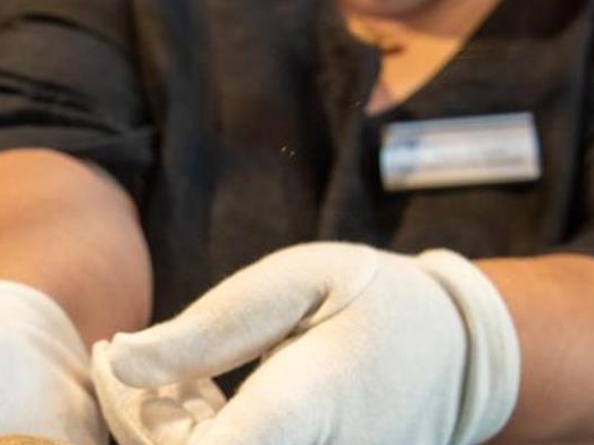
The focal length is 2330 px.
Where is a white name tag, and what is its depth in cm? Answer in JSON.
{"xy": [460, 151], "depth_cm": 97.2}
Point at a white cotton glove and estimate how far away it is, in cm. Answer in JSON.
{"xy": [310, 391], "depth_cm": 90.9}
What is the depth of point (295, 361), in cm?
91.2
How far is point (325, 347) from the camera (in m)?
0.921
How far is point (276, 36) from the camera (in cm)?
98.9
